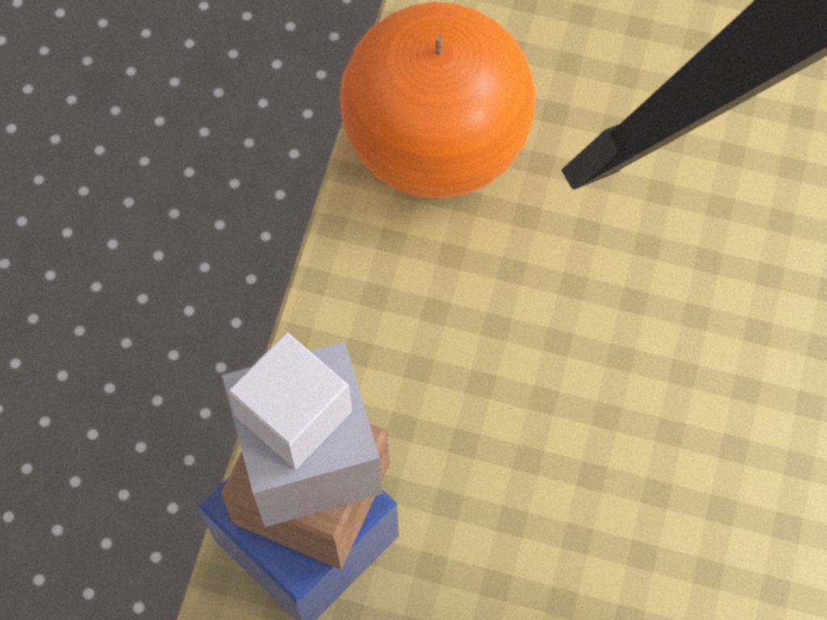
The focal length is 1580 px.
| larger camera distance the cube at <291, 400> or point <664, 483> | Point <664, 483> |
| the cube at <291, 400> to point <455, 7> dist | 21.6 cm |
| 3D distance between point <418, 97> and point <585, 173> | 21.6 cm |
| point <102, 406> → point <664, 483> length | 95.2 cm |
